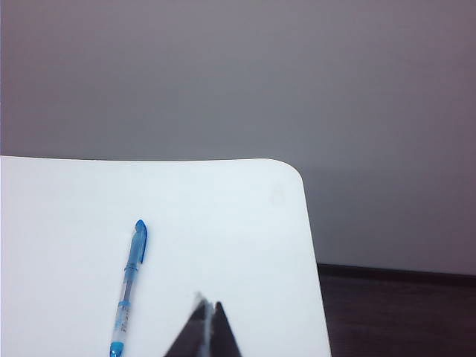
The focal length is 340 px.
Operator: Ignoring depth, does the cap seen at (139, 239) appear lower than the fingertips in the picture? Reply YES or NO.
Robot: NO.
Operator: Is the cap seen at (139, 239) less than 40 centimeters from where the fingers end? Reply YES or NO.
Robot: YES.
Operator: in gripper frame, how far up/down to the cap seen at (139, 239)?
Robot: 16.6 centimeters down.
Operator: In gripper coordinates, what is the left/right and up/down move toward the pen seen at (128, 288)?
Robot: 10.1 centimeters to the left, then 17.4 centimeters down.
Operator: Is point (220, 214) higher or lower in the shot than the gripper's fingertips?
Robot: Higher.
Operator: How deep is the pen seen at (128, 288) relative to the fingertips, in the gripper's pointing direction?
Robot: 15.3 centimeters.
